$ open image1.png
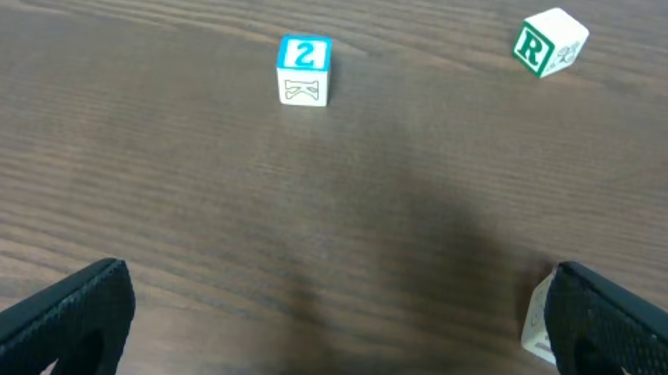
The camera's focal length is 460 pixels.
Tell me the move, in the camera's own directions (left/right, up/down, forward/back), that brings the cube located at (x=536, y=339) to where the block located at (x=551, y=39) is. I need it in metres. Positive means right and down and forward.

[0.050, -0.143, 0.092]

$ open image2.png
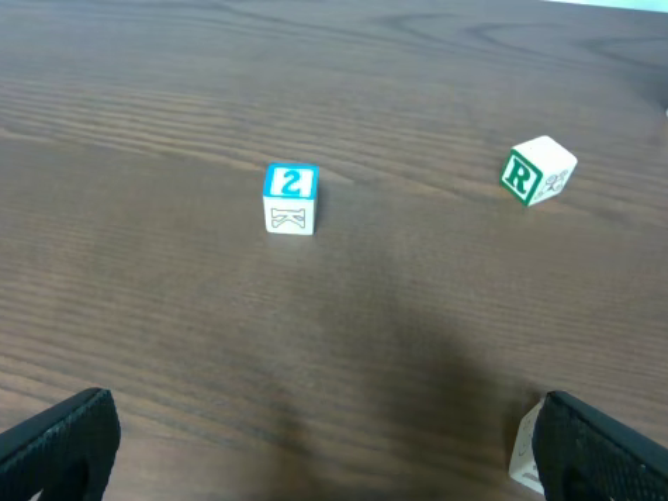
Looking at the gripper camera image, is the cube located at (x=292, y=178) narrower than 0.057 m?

Yes.

